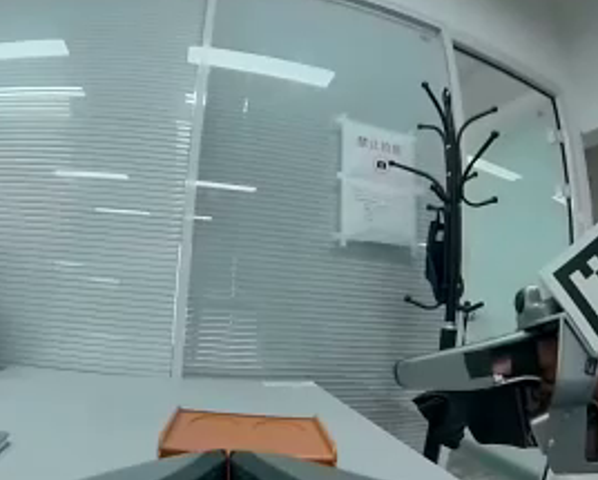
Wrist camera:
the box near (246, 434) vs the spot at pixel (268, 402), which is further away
spot at pixel (268, 402)

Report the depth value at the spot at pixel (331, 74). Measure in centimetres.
135.2

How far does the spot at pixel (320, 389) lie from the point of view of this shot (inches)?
39.7

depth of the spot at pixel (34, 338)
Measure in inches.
33.2

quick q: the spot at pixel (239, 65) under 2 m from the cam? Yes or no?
Yes.

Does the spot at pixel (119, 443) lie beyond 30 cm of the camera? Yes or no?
Yes.

